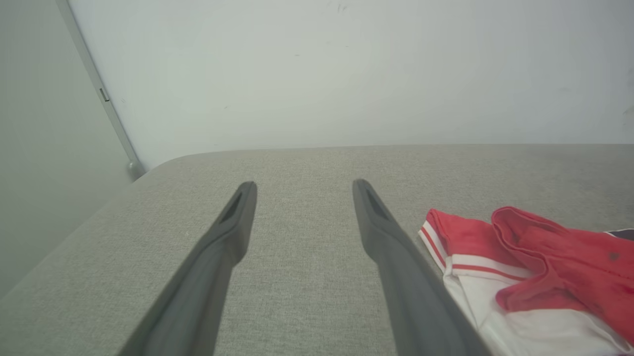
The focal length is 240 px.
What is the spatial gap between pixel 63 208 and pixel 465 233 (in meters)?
0.85

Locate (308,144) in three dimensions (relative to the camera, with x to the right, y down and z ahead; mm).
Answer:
(-23, -70, 702)

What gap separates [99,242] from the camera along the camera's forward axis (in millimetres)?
290

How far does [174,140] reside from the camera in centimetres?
74.7

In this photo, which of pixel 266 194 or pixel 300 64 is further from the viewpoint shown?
pixel 300 64

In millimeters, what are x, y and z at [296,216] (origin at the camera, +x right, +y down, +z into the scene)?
(-24, 59, 295)

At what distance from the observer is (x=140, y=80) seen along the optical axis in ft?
2.17

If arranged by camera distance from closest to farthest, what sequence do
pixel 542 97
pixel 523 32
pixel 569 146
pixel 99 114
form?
pixel 569 146 → pixel 523 32 → pixel 542 97 → pixel 99 114

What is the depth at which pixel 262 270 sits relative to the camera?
0.764 feet

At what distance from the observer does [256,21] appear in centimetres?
56.3

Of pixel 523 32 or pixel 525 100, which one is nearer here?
pixel 523 32

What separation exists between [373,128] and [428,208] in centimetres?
40.0

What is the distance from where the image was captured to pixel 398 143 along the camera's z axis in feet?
2.21

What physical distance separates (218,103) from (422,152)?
54.4cm

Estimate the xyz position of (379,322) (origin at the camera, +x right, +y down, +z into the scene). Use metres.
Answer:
(0.050, 0.122, 0.187)

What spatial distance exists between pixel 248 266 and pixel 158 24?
662mm

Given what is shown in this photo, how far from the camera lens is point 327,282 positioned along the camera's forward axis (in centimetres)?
21.8

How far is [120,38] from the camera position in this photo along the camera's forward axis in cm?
60.9

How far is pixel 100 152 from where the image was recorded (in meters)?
0.67

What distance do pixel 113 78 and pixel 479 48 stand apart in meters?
0.96

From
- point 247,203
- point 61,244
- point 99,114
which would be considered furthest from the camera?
point 99,114

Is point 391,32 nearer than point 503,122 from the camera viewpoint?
Yes

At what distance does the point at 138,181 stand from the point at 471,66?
2.489ft
